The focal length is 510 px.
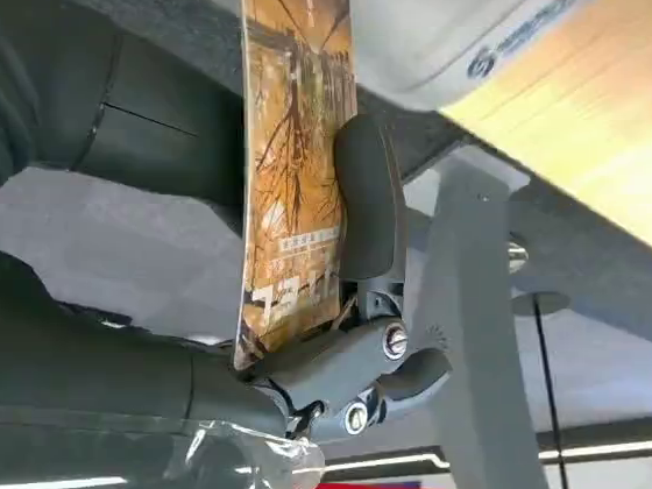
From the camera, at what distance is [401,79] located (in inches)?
6.41

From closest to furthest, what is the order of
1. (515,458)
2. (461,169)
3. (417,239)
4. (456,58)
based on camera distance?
1. (456,58)
2. (515,458)
3. (461,169)
4. (417,239)

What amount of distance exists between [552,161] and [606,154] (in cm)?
2.4

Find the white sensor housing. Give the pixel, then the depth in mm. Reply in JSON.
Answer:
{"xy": [462, 21], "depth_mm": 144}

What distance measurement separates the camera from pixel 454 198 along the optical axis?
55.21 inches

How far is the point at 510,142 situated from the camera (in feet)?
0.74

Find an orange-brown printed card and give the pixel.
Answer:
[293,160]

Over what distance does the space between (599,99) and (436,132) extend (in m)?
1.23

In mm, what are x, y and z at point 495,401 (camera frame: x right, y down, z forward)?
(396, 366, 1162)

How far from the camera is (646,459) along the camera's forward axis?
16.087 feet

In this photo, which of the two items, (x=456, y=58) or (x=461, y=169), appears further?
(x=461, y=169)

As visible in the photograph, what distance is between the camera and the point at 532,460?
1.12 meters

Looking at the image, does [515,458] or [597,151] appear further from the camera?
[515,458]

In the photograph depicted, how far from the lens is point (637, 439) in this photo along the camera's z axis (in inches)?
197.32

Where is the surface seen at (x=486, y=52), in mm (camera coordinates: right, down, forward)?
(49, -59, 153)

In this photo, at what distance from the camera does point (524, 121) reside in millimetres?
215

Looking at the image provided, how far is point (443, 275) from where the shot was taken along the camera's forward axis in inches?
52.69

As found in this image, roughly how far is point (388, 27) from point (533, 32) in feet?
0.14

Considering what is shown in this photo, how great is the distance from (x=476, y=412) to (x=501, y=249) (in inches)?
19.92
